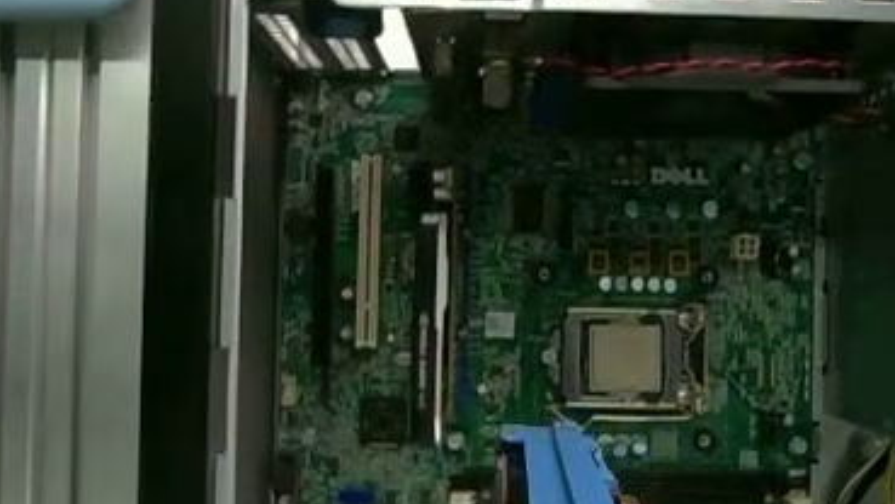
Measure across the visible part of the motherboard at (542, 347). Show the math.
Actual size ≈ 24.3 cm
Edge pixels: (283, 341), (816, 354)
Size in the image = sqrt((816 - 283)^2 + (354 - 341)^2) = 533 px
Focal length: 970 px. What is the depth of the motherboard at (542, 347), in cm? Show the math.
Distance = focal length * actual size / size in the image = 970 * 24.3 / 533 = 44.2 cm
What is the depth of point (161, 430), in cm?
28.0
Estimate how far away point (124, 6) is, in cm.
45.0
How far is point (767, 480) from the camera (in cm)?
43.4
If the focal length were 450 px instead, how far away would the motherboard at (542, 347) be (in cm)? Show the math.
Distance = focal length * actual size / size in the image = 450 * 24.3 / 533 = 20.5 cm
